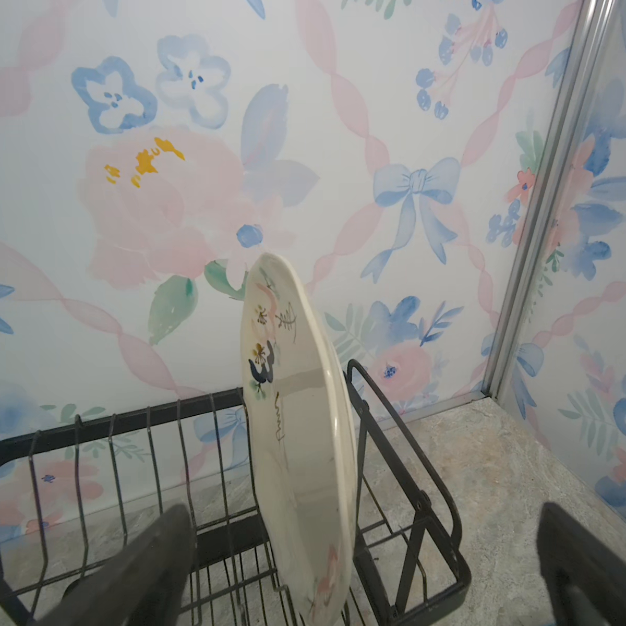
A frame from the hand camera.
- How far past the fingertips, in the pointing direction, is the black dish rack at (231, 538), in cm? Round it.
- 19 cm
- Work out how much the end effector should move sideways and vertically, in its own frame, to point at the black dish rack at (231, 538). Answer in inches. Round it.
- left by 6 in / down by 12 in
